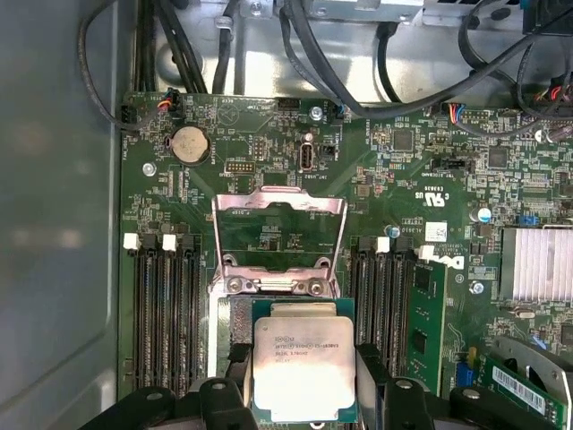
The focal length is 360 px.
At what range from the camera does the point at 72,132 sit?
0.16 metres

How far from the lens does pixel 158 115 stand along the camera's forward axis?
7.97 inches

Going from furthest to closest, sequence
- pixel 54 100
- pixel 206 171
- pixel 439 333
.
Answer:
pixel 206 171 > pixel 439 333 > pixel 54 100

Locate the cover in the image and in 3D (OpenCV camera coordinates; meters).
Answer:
(278, 194), at (-0.002, -0.011, 0.157)

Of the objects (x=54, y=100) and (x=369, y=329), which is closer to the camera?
(x=54, y=100)

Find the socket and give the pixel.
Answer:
(241, 323)

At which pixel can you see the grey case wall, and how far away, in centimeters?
(55, 223), 14.7 centimeters

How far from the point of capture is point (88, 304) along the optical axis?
0.18 meters

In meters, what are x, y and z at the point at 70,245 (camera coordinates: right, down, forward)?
(-0.097, 0.012, 0.159)

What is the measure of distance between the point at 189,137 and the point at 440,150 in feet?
0.48

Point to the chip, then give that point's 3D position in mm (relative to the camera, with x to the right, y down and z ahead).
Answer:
(302,367), at (7, 62, 147)

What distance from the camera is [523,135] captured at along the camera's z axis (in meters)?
0.21

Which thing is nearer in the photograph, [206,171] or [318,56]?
[318,56]

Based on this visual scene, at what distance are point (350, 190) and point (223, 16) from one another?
129mm

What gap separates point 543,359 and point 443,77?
0.17 meters

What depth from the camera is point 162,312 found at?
20.3cm

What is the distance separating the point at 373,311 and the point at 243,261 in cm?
8.1

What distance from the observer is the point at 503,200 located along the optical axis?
21.1 centimetres

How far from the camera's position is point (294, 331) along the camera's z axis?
0.15 m

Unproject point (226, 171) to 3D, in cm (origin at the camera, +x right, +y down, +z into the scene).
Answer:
(-3.3, -2.7, 20.5)

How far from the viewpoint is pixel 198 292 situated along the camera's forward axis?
204mm
